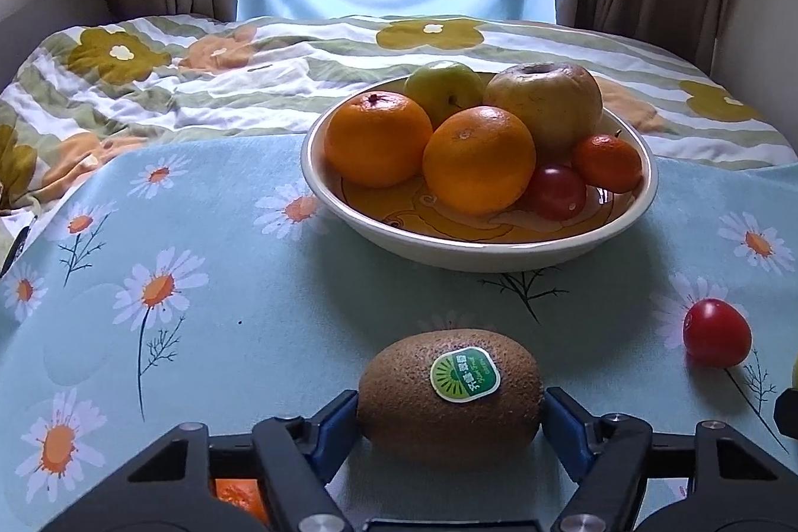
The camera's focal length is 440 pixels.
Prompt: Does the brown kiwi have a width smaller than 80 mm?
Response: yep

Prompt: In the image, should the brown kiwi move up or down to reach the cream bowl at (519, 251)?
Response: up

